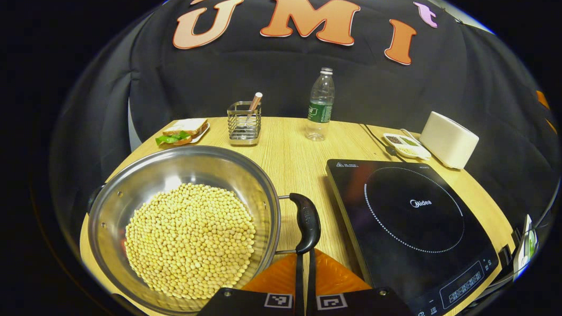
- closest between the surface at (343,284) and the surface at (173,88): the surface at (343,284)
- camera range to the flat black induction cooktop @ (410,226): 0.149 meters
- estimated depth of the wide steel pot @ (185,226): 0.188 meters
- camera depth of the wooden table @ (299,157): 0.379 meters
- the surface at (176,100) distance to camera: 0.638 meters
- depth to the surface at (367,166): 0.264 meters
